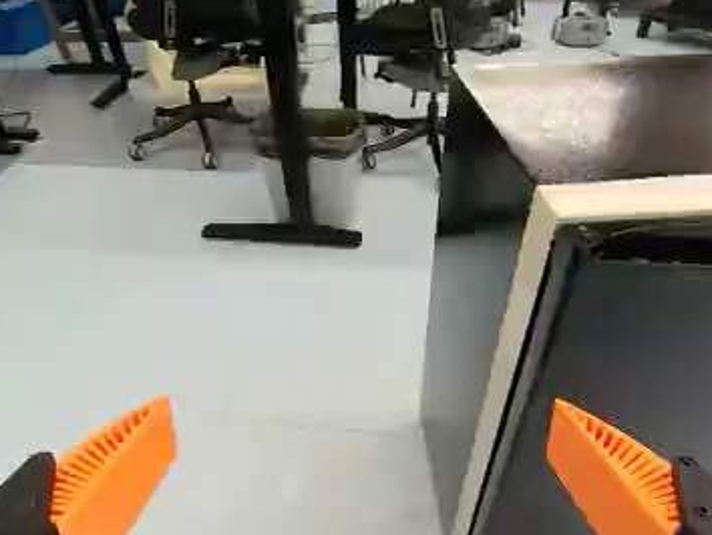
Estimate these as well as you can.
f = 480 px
> Is the point at (431, 163) further back in the scene than the dark fridge door located at (708, 405)? (yes/no)
yes
> Is the point at (642, 143) further back in the scene than the point at (133, 312)? (yes/no)
no
> Is the point at (167, 359) further back in the scene than the point at (212, 525)? (yes/no)
yes
> Is the point at (240, 27) further back in the scene than the point at (369, 389)? (yes/no)
yes
> Give an estimate of the distance between the point at (369, 389) and the dark fridge door located at (708, 405). [m] Tell me briefly.
Approximately 0.83 m.
